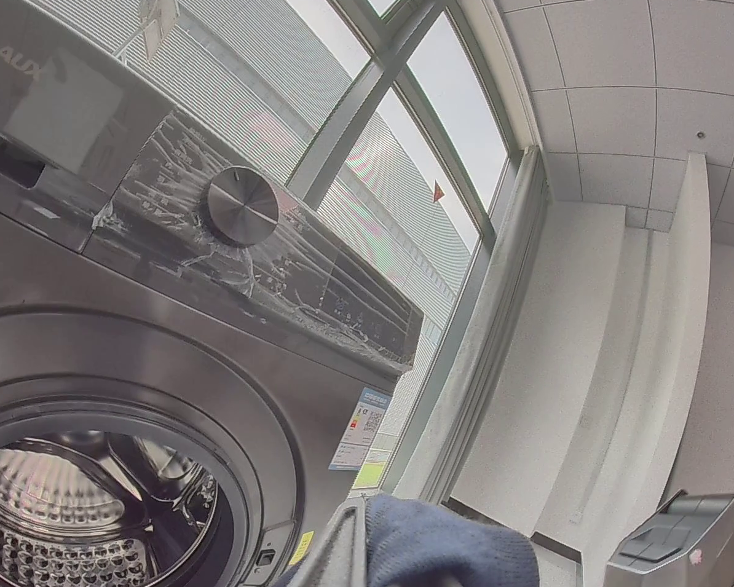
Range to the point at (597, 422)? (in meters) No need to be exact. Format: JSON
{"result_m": 1.9}

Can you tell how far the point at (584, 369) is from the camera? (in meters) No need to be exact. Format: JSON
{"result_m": 2.0}

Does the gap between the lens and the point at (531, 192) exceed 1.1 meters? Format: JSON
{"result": true}

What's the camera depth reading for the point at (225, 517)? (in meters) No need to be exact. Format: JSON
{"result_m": 0.3}

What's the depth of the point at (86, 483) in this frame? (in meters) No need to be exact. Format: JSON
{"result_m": 0.4}

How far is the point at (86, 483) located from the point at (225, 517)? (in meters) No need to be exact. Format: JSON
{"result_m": 0.3}

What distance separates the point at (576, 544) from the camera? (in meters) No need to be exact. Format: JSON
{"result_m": 1.6}

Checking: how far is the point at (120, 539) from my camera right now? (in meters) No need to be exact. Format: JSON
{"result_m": 0.4}

